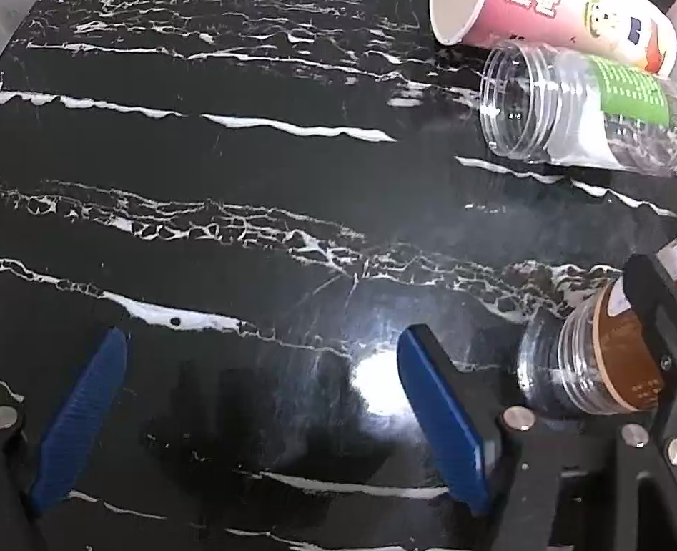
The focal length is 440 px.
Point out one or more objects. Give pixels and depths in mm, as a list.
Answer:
- green label (633,93): 167 mm
- black marble table (199,174): 188 mm

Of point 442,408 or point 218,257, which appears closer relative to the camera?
point 442,408

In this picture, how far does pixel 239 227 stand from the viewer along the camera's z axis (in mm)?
184

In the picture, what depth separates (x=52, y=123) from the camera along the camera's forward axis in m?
0.184

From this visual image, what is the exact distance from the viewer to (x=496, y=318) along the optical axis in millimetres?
189

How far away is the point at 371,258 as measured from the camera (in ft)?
0.620

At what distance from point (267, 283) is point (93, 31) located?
189 mm

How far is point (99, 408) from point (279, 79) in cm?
18.1

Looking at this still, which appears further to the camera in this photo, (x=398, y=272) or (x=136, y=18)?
(x=136, y=18)

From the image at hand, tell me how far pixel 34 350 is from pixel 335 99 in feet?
0.616

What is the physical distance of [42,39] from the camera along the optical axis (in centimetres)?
19.8

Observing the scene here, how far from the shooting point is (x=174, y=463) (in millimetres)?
155

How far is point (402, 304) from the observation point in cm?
18.6

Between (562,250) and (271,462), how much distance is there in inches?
6.56

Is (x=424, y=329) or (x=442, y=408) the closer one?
(x=442, y=408)

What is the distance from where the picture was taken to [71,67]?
195 millimetres

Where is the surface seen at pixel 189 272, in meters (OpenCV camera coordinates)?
(-0.062, 0.000, 0.176)

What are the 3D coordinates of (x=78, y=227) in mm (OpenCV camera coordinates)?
(-117, -19, 173)
